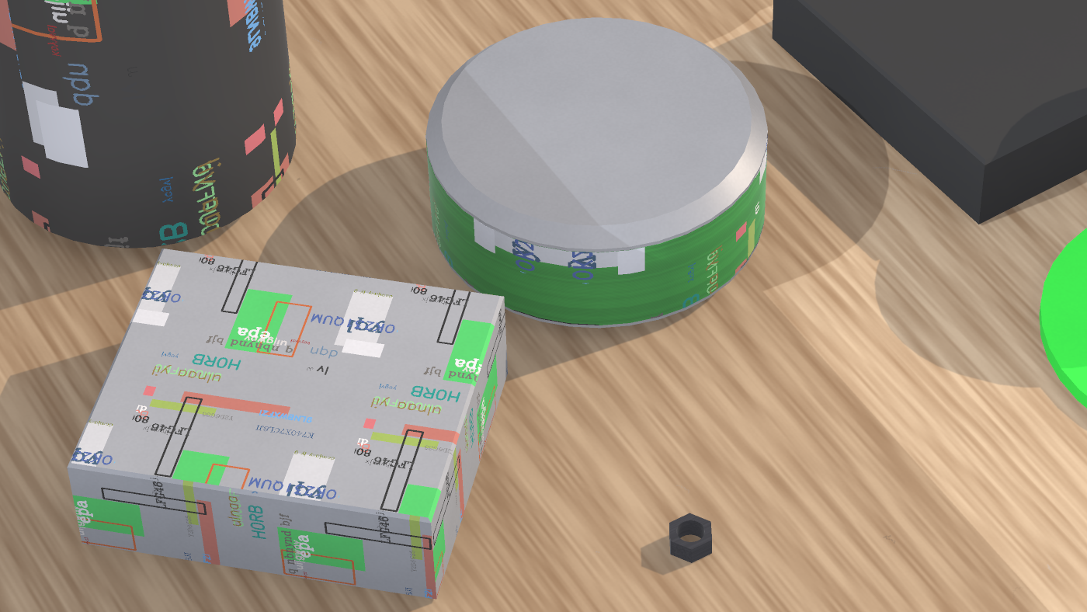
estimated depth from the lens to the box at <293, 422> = 733 millimeters.
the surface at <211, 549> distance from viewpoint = 736 millimeters.
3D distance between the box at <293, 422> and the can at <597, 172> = 103 millimeters.
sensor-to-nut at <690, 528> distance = 742 millimeters.
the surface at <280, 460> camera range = 725 millimeters.
